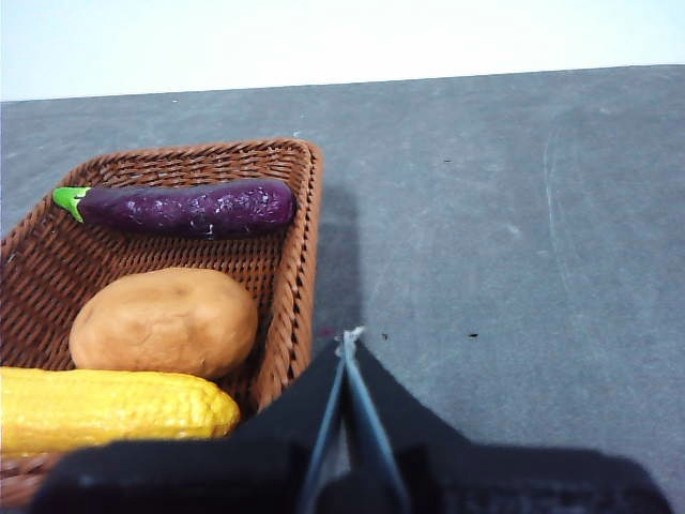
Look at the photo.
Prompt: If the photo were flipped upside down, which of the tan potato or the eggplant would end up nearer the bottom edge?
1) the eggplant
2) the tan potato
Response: 1) the eggplant

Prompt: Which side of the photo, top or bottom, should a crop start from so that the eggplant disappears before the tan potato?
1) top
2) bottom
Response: 1) top

